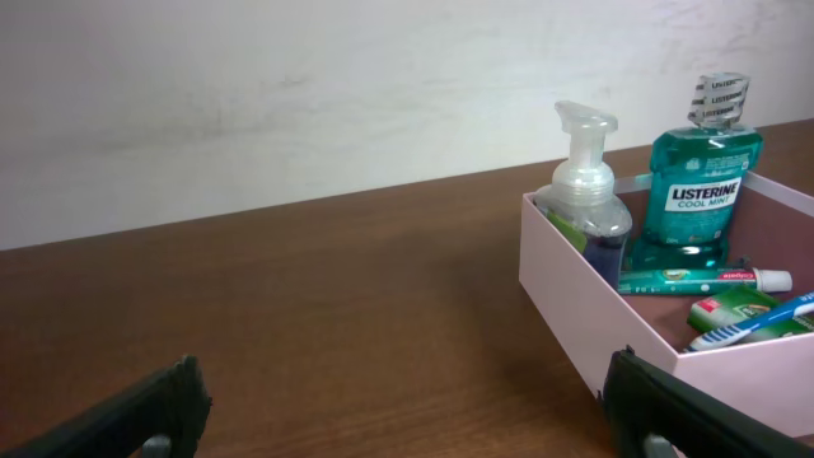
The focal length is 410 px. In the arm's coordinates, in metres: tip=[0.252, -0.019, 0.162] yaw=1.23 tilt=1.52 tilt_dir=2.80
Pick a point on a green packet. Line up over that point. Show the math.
Green packet: pixel (742, 303)
Where the gripper would land: below the picture
Offset right in the picture ≈ 0.235 m
Offset up in the picture ≈ 0.171 m
Picture right, in the arm's axes = (cos(yaw), sin(yaw)) = (cos(1.23), sin(1.23)) = (0.334, 0.942)
Picture up, in the arm's axes = (-sin(yaw), cos(yaw)) = (-0.942, 0.334)
Move = offset right * picture right + offset up * picture up = 0.235 * (0.334, 0.942) + 0.171 * (-0.942, 0.334) = (-0.083, 0.278) m
New position = tip + move = (0.252, -0.019) + (-0.083, 0.278) = (0.169, 0.259) m
Distance to move = sqrt((-0.083)^2 + 0.278^2) = 0.290 m
Already lined up (within 0.02 m)? 0.290 >= 0.02, so no
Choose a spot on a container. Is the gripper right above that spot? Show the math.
Container: pixel (756, 375)
Where the gripper would land: below the picture
Offset right in the picture ≈ 0.163 m
Offset up in the picture ≈ 0.074 m
Picture right, in the arm's axes = (cos(yaw), sin(yaw)) = (cos(1.23), sin(1.23)) = (0.334, 0.942)
Picture up, in the arm's axes = (-sin(yaw), cos(yaw)) = (-0.942, 0.334)
Move = offset right * picture right + offset up * picture up = 0.163 * (0.334, 0.942) + 0.074 * (-0.942, 0.334) = (-0.015, 0.178) m
New position = tip + move = (0.252, -0.019) + (-0.015, 0.178) = (0.237, 0.159) m
Distance to move = sqrt((-0.015)^2 + 0.178^2) = 0.179 m
Lined up (within 0.02 m)? 0.179 >= 0.02, so no
